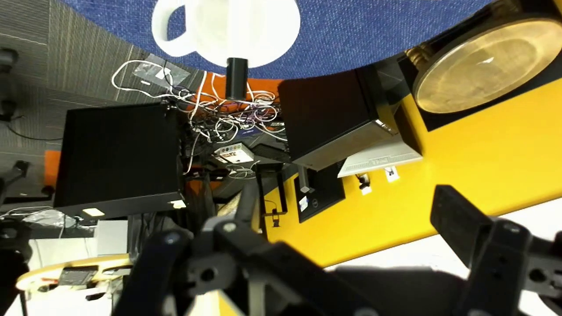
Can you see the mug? yes
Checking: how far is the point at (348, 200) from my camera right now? It's about 87.8 inches away.
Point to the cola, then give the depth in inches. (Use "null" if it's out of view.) null
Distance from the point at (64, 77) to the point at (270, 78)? Best guess: 54.3 inches.
